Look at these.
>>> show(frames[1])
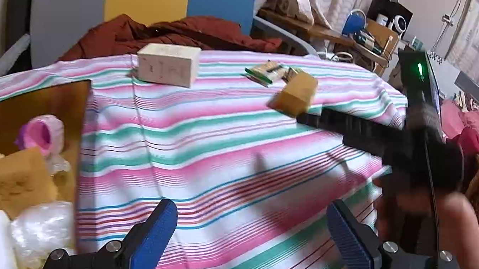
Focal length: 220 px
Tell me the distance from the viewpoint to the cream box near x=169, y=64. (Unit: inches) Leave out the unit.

12.1

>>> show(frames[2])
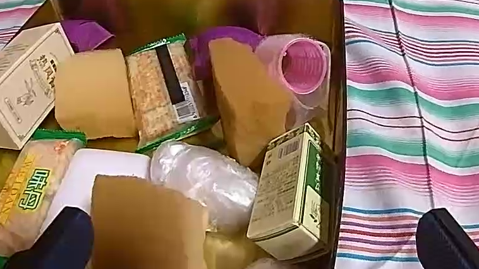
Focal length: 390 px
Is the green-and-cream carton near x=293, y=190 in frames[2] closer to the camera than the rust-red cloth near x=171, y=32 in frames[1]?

yep

